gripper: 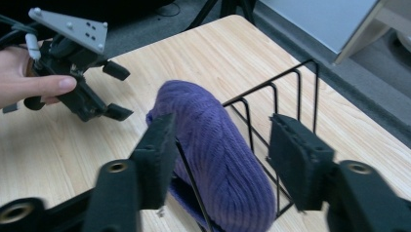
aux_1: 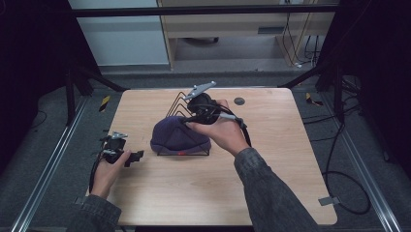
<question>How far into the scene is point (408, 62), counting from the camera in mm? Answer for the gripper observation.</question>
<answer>Point (408, 62) has a depth from the camera of 1367mm.</answer>
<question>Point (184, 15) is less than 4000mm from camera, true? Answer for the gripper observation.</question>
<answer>yep</answer>
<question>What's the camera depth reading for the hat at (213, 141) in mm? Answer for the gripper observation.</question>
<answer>The distance from the camera to the hat at (213, 141) is 147mm.</answer>
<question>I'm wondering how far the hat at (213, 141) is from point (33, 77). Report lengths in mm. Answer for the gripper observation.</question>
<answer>Point (33, 77) and the hat at (213, 141) are 252mm apart.</answer>
